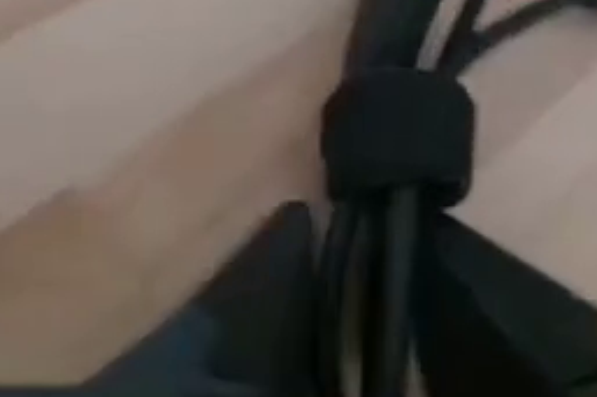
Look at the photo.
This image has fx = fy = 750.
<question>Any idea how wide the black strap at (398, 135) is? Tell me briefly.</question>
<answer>Width-wise, the black strap at (398, 135) comes in at 17 mm.</answer>
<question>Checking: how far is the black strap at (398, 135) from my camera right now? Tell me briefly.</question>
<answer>Seen from the camera, the black strap at (398, 135) lies at a depth of 82 mm.</answer>
